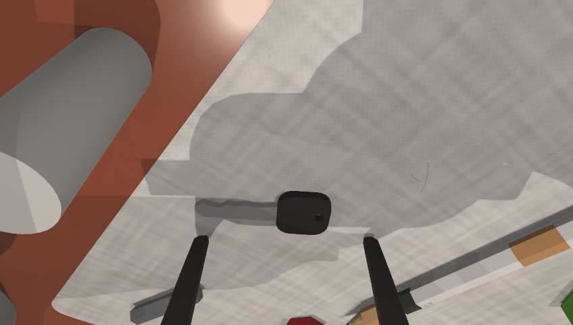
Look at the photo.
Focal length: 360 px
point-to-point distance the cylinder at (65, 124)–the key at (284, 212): 8.4 cm
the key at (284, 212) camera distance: 13.5 cm
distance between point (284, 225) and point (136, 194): 5.7 cm
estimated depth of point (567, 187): 13.0 cm
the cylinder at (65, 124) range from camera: 6.7 cm
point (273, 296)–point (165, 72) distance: 12.1 cm
